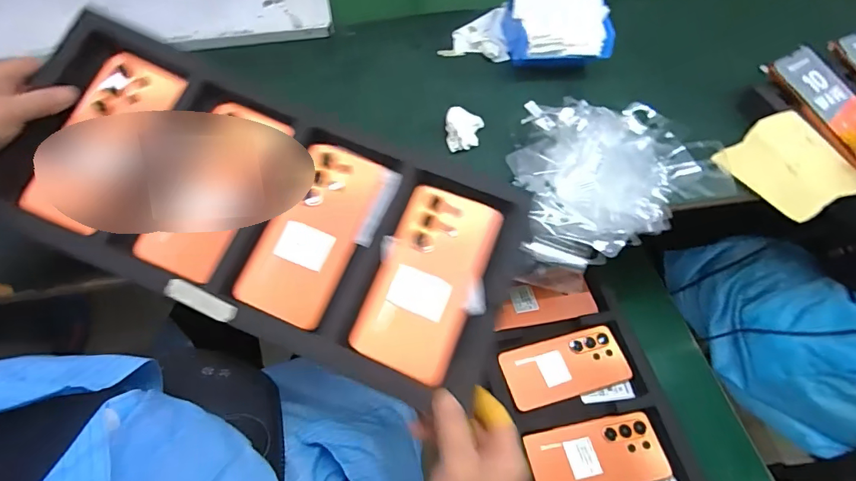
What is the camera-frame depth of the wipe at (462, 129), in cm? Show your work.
Edges: (459, 106), (459, 152)
Physical size across the view ≈ 5.9 cm
Size in the image = 152 - 106 = 46 px
Focal length ≈ 440 px
Depth = focal length · physical size / size in the image = 440 · 5.9 / 46 = 56.4 cm
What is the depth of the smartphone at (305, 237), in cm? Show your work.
Edges: (361, 155), (273, 317)
Physical size across the view ≈ 17.3 cm
Size in the image = √((361 - 273)² + (317 - 155)²) = 184 px
Depth = focal length · physical size / size in the image = 440 · 17.3 / 184 = 41.4 cm
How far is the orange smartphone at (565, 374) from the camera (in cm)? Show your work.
Edges: (506, 384), (621, 349)
Physical size across the view ≈ 16.6 cm
Size in the image = √((621 - 506)² + (384 - 349)²) = 120 px
Depth = focal length · physical size / size in the image = 440 · 16.6 / 120 = 60.9 cm
